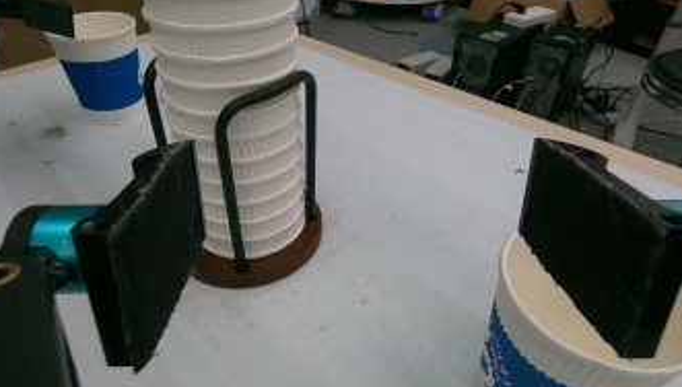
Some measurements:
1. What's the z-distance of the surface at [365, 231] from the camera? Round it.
13 inches
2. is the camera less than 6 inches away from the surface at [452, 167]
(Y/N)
N
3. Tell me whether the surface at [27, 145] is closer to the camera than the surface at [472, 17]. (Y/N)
Y
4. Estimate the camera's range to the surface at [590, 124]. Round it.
73 inches
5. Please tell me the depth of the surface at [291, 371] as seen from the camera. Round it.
10 inches
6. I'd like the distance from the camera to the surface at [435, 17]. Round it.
117 inches
